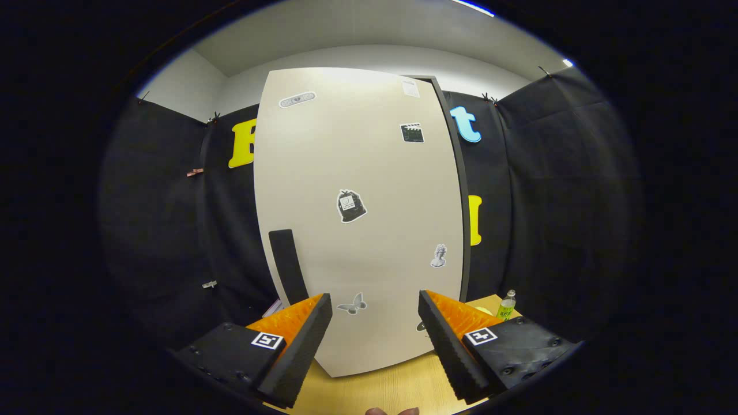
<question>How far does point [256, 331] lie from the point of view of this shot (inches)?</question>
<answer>2.6</answer>
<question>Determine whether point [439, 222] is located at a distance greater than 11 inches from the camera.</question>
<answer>Yes</answer>
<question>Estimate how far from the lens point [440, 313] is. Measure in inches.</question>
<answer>4.1</answer>
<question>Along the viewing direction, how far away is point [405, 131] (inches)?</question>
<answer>12.3</answer>
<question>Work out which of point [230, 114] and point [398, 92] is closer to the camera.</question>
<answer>point [398, 92]</answer>
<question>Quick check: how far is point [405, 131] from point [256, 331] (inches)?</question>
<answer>14.4</answer>
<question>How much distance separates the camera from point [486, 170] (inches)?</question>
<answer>36.0</answer>
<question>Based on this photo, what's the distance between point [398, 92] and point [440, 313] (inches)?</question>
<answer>16.2</answer>
